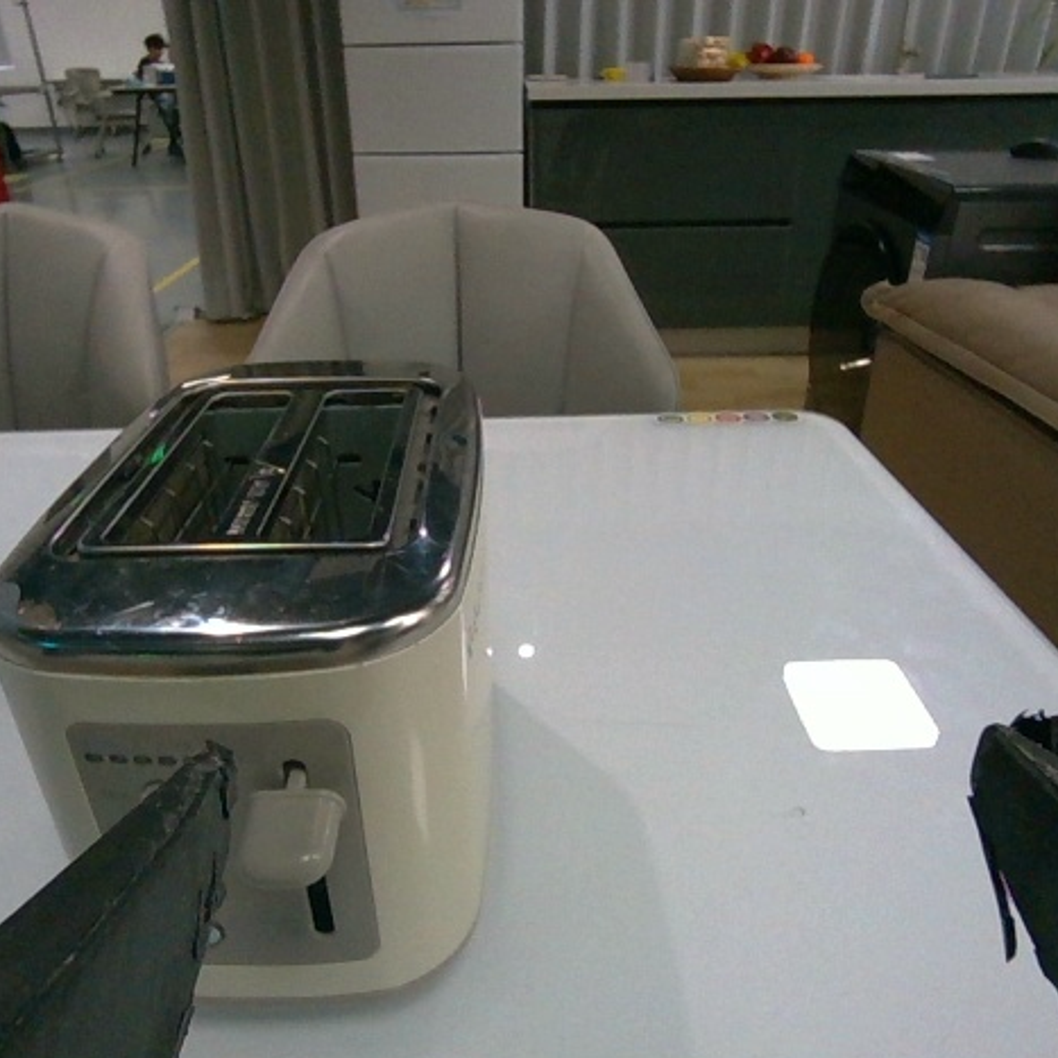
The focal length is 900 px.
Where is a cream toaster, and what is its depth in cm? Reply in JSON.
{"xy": [250, 680], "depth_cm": 25.5}
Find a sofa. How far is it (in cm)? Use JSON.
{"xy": [1056, 384], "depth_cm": 125.4}
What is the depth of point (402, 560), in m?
0.283
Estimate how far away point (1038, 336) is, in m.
1.346
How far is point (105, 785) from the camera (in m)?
0.276
